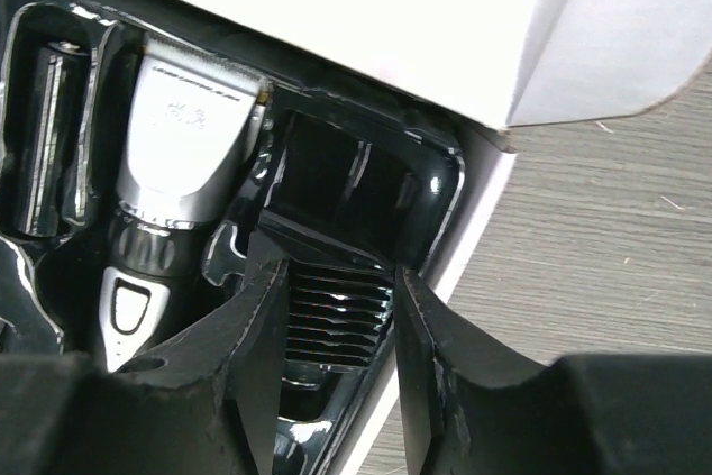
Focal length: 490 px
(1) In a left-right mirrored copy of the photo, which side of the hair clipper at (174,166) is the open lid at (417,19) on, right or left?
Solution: Left.
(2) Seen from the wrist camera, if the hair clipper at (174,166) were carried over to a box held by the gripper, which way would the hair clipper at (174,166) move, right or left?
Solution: Right.
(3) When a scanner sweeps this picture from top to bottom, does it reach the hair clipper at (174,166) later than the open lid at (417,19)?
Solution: Yes.
